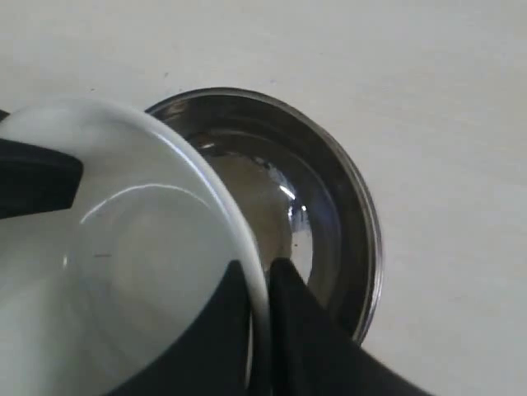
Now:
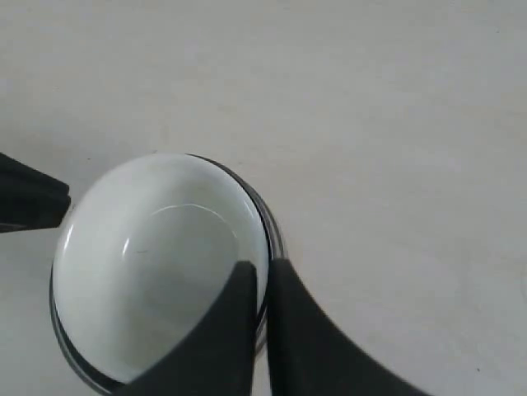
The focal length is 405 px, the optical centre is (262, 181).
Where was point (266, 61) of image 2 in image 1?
out of view
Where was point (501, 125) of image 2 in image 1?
out of view
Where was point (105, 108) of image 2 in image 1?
[99, 26]
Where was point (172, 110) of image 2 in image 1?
[178, 20]
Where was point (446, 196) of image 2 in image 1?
out of view
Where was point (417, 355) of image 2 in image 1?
[516, 320]
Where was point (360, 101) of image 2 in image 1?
out of view
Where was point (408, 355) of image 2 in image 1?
[502, 320]
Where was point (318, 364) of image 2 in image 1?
on the gripper
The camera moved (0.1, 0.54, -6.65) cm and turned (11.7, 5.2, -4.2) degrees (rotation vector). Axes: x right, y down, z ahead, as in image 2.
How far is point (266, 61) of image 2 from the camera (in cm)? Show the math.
Match in image 1: out of view, so can't triangulate
Depth ≈ 35.6 cm
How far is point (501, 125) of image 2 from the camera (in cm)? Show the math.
Match in image 1: out of view, so can't triangulate
Depth ≈ 28.2 cm
